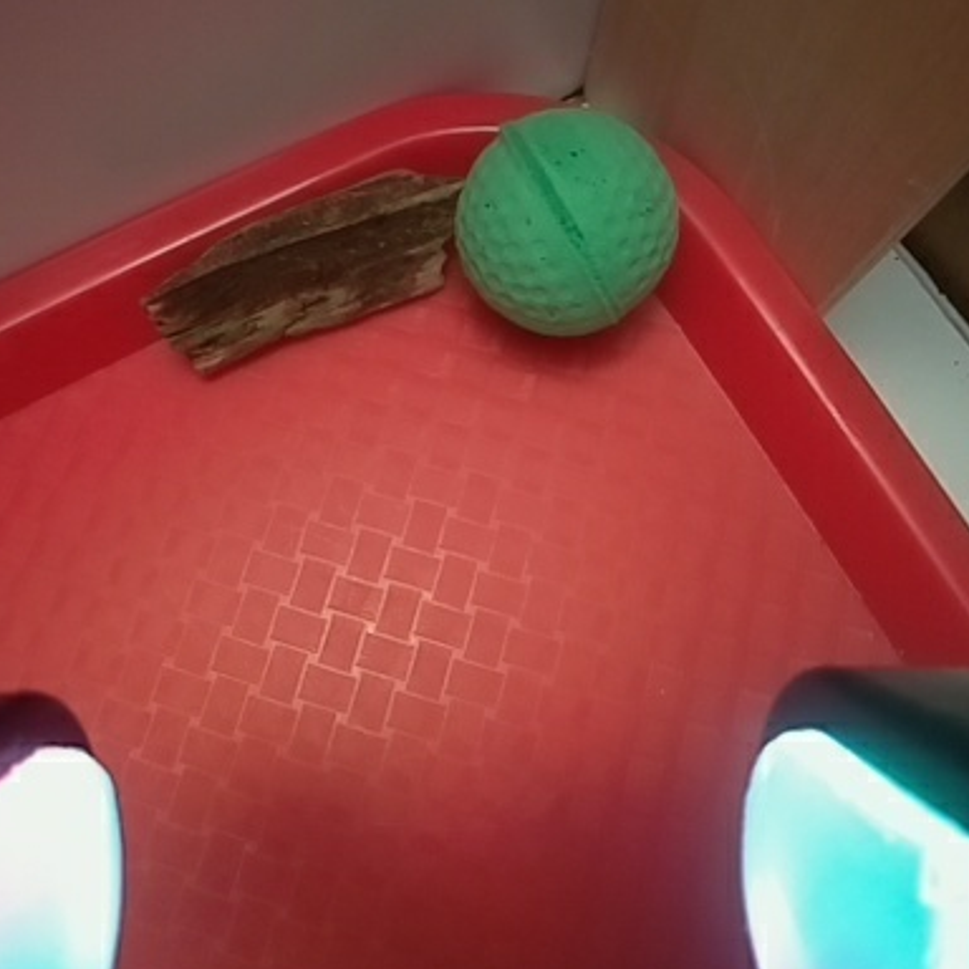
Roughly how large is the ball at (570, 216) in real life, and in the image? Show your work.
Real size ~ 3.9 cm
Opposite edges: (487, 300), (645, 141)
Apparent size = sqrt((645 - 487)**2 + (300 - 141)**2) = 224 px
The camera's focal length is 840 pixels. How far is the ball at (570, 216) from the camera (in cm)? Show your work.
Depth = focal length * real size / apparent size = 840 * 3.9 / 224 = 14.6 cm
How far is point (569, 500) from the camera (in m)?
0.160
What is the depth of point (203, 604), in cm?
15.4
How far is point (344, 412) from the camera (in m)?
0.167
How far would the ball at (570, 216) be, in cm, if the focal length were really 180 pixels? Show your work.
Depth = focal length * real size / apparent size = 180 * 3.9 / 224 = 3.1 cm
